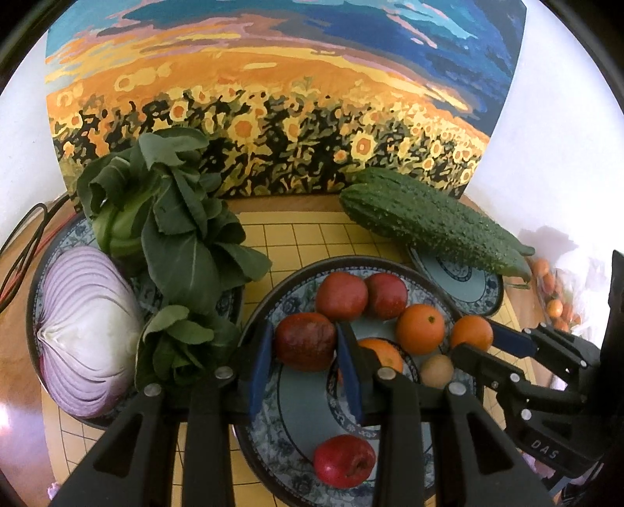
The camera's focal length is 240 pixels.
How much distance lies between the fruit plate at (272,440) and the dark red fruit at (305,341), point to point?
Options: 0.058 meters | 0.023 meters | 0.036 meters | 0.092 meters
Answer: 0.058 meters
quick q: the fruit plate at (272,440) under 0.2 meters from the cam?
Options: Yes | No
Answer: Yes
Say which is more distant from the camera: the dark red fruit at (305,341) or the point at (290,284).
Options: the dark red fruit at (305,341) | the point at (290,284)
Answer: the point at (290,284)
